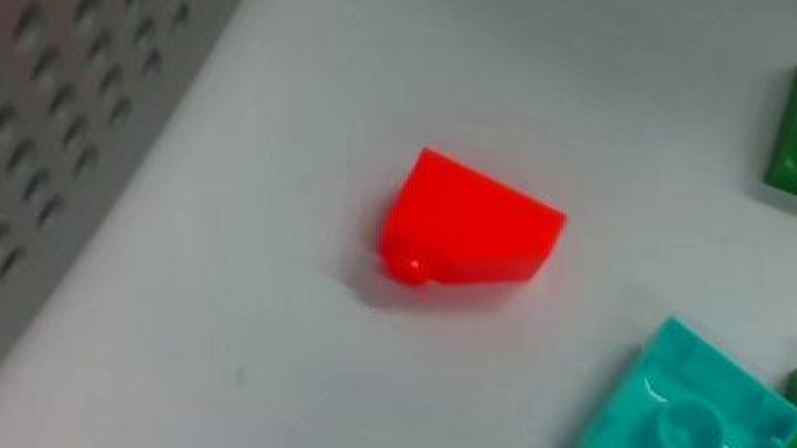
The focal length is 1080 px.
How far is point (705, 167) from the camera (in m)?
0.23
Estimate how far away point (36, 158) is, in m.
0.16
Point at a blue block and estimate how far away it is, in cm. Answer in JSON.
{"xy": [691, 432], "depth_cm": 20.7}
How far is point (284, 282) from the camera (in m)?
0.21
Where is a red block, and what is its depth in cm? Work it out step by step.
Location: (459, 229)
Opposite edges: (395, 205), (534, 272)
Span in pixels = √((534 - 395)² + (272 - 205)²) = 154 px
Physical span ≈ 3.1 cm
Depth = focal length · physical span / span in pixels = 1080 · 3.1 / 154 = 21.7 cm
